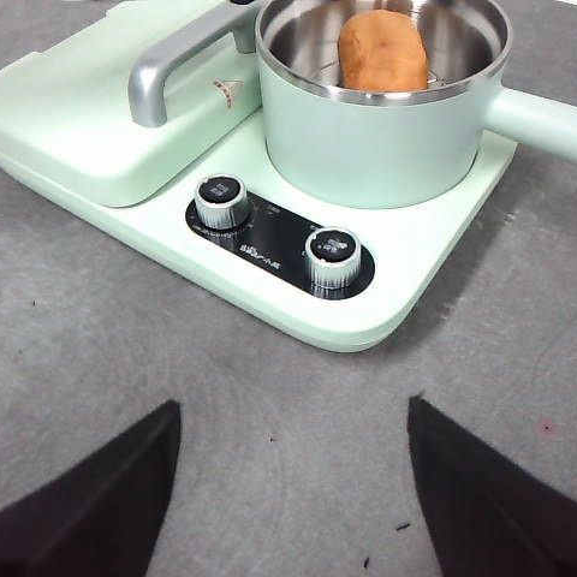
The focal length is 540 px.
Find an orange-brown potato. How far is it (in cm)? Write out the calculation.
Location: (382, 57)
Endpoints: (339, 50), (424, 50)
Size in the image = 424 - 339 = 85 px
Actual size ~ 5.5 cm
Depth = focal length * actual size / size in the image = 540 * 5.5 / 85 = 34.9 cm
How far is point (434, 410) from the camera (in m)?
0.114
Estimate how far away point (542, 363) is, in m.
0.347
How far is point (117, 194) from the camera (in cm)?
35.2
